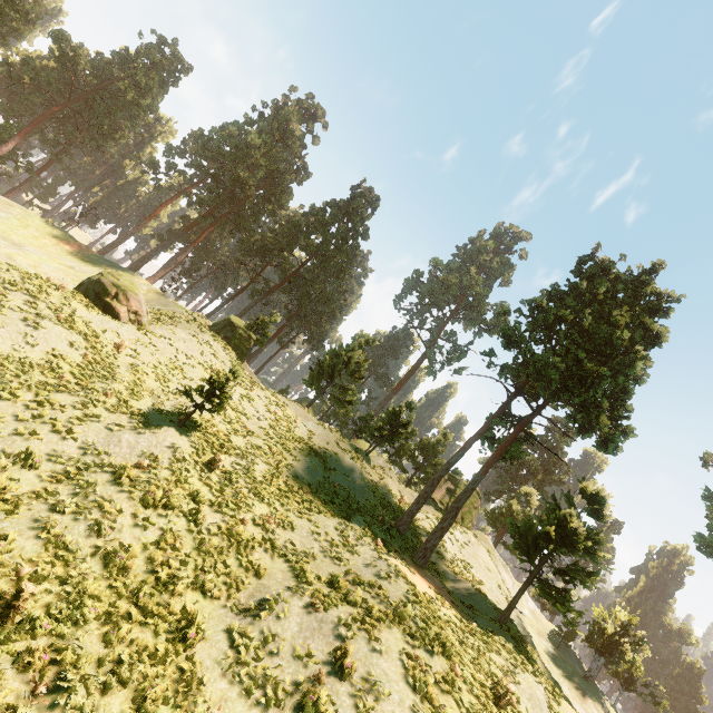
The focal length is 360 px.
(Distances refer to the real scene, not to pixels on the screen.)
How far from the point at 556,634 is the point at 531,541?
92.1 ft

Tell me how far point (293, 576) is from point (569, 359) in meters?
18.3

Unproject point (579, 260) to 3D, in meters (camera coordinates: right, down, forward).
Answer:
(16.11, -6.95, 25.72)

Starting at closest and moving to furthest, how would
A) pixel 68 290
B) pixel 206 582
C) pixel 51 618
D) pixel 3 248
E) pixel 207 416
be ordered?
pixel 51 618 < pixel 206 582 < pixel 207 416 < pixel 68 290 < pixel 3 248

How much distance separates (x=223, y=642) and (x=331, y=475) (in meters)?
14.0

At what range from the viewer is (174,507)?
11695 millimetres

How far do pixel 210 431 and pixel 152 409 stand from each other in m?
2.87

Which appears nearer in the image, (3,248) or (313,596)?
(313,596)

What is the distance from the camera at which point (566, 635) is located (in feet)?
112

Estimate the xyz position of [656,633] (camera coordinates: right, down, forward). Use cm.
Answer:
(6090, 5616, 7231)

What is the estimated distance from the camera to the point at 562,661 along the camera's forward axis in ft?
103

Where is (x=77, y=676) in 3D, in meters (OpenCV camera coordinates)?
(-5.06, 5.81, 6.46)

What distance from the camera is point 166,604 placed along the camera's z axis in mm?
8828

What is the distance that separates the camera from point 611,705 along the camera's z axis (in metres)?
34.4

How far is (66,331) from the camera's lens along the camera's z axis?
16.8m

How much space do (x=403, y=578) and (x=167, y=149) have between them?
229ft

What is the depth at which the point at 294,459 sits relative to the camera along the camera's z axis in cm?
2019

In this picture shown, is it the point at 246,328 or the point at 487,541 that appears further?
the point at 487,541

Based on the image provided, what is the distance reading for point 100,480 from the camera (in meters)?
11.4

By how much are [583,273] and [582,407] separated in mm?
10287

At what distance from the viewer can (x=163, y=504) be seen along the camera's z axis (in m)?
11.6

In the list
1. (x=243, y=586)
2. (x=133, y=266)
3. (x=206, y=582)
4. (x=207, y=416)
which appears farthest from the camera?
(x=133, y=266)

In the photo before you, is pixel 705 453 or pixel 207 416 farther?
pixel 705 453
